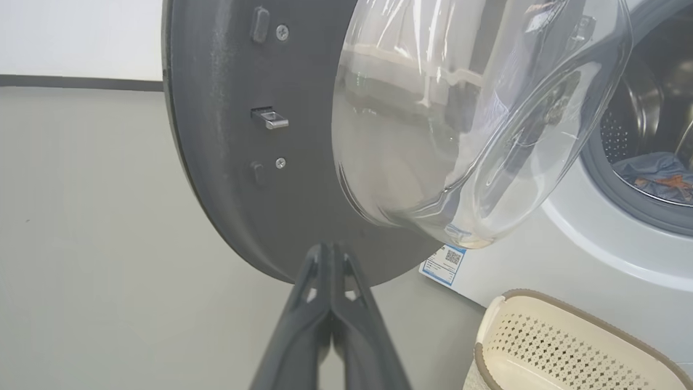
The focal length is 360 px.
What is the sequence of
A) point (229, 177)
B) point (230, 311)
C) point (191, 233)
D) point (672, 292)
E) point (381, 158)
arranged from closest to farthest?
point (229, 177)
point (381, 158)
point (672, 292)
point (230, 311)
point (191, 233)

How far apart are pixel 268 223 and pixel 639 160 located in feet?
2.201

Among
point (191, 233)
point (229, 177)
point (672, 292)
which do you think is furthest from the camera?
point (191, 233)

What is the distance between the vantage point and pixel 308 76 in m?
0.194

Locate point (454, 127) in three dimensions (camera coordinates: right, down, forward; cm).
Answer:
(6.6, -4.1, 21.8)

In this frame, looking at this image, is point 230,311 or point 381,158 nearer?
point 381,158

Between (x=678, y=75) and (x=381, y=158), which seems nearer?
(x=381, y=158)

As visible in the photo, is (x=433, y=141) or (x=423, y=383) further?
(x=423, y=383)

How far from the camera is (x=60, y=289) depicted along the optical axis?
0.589 meters

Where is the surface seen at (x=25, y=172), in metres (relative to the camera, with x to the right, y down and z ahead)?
(-0.803, -0.056, 0.845)

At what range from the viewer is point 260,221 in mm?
217

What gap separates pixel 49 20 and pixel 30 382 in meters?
1.305

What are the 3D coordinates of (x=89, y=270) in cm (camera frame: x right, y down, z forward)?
(-46.8, 13.9, 62.9)

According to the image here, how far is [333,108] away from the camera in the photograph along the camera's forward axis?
219mm

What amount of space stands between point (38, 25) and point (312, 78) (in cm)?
156.8

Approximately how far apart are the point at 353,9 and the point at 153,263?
640 millimetres

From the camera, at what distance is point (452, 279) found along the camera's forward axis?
0.677 m

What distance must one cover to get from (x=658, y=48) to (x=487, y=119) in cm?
62.8

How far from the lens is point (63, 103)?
47.33 inches

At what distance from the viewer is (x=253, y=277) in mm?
664

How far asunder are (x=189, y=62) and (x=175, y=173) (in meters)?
0.847

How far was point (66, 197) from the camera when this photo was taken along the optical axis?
31.10 inches

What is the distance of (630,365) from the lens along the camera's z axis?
506 millimetres
